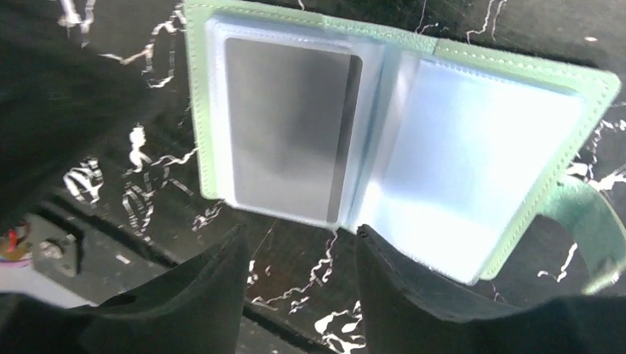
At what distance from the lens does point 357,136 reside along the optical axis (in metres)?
0.156

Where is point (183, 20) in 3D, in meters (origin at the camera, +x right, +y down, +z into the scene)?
(-0.057, -0.069, 0.162)

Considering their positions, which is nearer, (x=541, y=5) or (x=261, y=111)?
(x=541, y=5)

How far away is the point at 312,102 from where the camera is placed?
15.1cm

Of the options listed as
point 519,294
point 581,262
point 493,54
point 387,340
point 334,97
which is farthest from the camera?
point 519,294

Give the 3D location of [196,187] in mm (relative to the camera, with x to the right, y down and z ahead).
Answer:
(-70, 6, 221)

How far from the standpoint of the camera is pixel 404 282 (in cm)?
8.9

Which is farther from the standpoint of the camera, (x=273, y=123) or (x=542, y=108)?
(x=273, y=123)

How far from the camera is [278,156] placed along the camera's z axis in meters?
0.170

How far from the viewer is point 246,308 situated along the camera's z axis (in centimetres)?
28.5

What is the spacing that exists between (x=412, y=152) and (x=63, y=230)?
0.295 meters

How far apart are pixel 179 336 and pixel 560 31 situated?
0.473 feet

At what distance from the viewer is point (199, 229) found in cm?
24.3

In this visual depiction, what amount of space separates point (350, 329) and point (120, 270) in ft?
0.668

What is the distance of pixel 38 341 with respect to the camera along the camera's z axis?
40mm

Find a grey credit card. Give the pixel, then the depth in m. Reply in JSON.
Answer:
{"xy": [289, 128], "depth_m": 0.160}

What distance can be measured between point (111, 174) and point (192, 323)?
190mm

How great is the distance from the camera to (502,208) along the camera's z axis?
0.160 meters
